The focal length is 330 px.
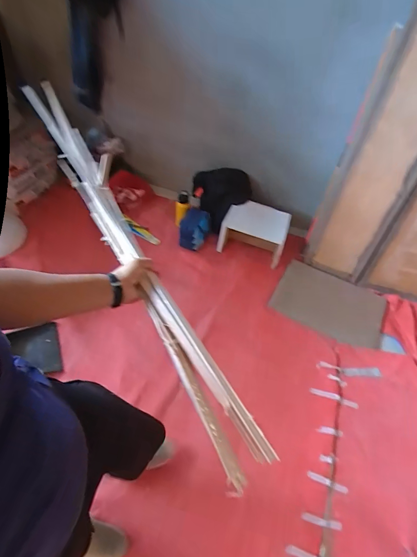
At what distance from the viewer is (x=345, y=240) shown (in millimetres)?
1916

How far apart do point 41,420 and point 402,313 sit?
1.945 m

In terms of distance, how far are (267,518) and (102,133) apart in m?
2.312

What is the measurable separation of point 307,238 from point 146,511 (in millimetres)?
1606

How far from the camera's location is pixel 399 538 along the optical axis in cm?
125.3

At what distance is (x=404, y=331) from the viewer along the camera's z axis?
1816mm

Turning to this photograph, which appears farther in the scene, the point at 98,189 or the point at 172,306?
the point at 98,189

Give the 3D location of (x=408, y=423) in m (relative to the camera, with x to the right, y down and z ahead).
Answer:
(0.930, 0.670, 1.526)

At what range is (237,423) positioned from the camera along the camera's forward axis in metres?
0.583

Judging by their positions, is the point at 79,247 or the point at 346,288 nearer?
the point at 346,288

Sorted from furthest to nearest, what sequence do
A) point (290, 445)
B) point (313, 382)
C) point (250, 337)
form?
1. point (250, 337)
2. point (313, 382)
3. point (290, 445)

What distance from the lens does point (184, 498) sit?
4.263 ft

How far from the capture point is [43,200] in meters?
2.134

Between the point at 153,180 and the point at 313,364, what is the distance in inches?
66.98

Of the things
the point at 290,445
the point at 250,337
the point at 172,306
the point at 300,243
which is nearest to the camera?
the point at 172,306

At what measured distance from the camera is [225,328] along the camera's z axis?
1808 mm

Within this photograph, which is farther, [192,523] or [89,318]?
[89,318]

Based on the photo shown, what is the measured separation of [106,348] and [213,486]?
2.554ft

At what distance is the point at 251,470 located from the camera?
1.389 m

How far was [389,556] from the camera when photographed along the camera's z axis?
1.204 metres

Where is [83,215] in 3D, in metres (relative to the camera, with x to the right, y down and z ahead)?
(-0.840, -0.419, 2.202)

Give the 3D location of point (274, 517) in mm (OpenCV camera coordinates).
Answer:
(256, 932, 1286)

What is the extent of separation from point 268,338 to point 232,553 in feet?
3.002
